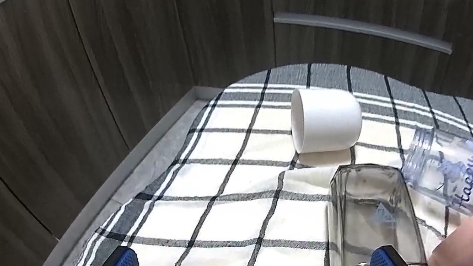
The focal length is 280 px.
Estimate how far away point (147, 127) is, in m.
1.014
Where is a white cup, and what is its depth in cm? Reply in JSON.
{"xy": [325, 117], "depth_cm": 26.1}
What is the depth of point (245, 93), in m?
0.402
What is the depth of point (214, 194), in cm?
27.8
